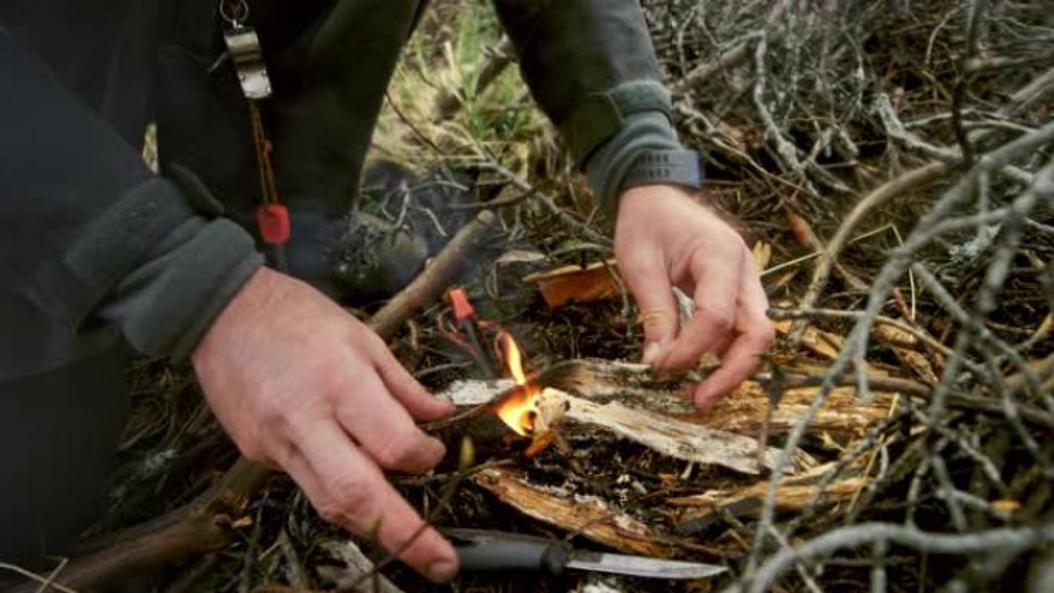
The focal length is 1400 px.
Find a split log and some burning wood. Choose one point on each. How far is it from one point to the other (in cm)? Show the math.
Split log: pixel (674, 405), depth ≈ 100.2 cm
Burning wood: pixel (615, 415), depth ≈ 98.2 cm
Gap in the image plane ≈ 4.4 cm
Depth gap = 100.2 - 98.2 = 2.0 cm
Total distance = sqrt(gap in the image plane^2 + depth gap^2) = sqrt(4.4^2 + 2.0^2) = 4.8 cm
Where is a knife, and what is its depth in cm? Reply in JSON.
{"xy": [560, 556], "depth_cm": 87.0}
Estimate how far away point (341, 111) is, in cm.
128.9
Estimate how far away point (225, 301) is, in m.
0.857
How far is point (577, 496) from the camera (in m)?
0.935
